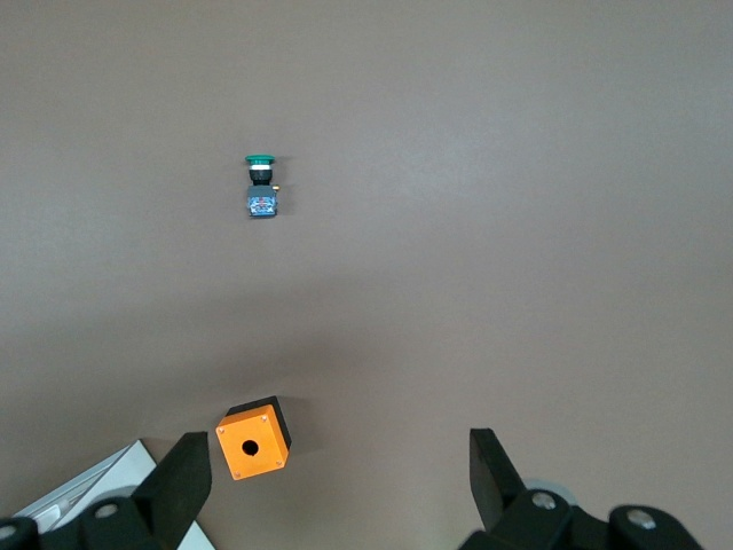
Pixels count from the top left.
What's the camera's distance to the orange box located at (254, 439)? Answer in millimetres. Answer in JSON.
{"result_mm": 581}

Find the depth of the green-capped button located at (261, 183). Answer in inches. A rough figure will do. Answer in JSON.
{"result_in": 23}

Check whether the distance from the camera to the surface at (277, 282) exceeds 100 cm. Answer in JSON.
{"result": false}

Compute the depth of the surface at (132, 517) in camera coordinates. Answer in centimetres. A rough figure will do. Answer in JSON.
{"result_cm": 10}

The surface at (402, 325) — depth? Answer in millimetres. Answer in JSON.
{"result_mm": 627}

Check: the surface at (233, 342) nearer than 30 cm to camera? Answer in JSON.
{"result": false}

